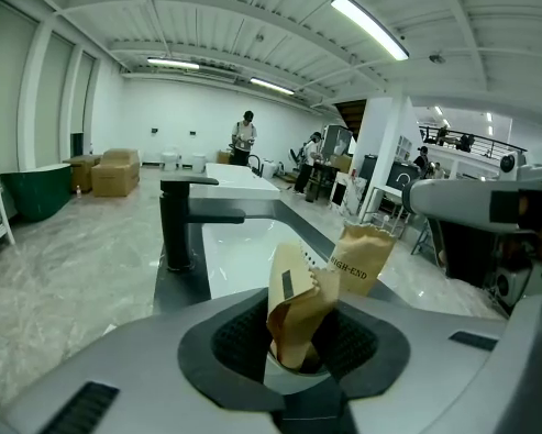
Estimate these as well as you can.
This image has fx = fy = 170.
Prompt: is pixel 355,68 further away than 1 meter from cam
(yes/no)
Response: yes

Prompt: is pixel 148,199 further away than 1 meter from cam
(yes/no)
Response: yes

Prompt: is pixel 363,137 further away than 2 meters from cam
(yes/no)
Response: yes

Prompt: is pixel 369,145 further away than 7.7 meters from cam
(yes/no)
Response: no

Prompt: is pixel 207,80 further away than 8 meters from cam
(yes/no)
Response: no

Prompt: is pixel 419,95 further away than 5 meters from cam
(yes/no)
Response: no

